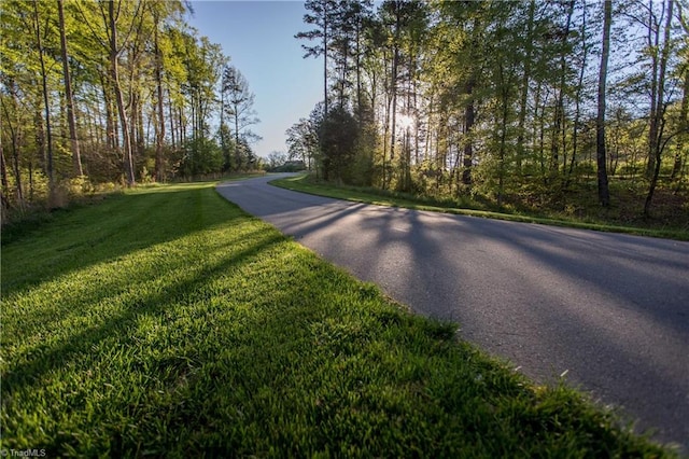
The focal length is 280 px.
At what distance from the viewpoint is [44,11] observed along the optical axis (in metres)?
13.8

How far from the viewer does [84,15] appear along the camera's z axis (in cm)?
1625

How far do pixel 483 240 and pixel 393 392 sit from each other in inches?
177

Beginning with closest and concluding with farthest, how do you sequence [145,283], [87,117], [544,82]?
[145,283], [544,82], [87,117]

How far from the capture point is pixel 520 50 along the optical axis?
37.0ft

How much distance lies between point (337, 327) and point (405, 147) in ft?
61.3

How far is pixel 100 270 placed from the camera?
404 cm

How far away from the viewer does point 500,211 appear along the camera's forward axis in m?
11.7

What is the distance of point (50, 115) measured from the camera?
41.2ft

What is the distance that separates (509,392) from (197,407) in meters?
1.83

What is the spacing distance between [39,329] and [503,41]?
15.6m

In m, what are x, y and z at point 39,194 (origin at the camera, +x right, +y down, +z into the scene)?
(-13.03, -1.49, 11.74)

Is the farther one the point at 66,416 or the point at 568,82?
the point at 568,82

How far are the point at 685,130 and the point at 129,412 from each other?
1601 cm

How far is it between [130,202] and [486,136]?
16544 millimetres

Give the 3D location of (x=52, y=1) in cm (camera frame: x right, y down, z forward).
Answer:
(-1508, -1175, 1419)

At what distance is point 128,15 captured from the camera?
1830 cm

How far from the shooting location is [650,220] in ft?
32.0

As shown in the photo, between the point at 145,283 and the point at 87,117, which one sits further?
the point at 87,117

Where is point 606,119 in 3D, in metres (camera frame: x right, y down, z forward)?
(12.55, -5.28, 13.16)

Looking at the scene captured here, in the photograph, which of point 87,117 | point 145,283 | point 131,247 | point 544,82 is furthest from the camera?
point 87,117

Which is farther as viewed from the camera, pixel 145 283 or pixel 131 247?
pixel 131 247

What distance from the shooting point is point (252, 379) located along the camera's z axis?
5.73 feet
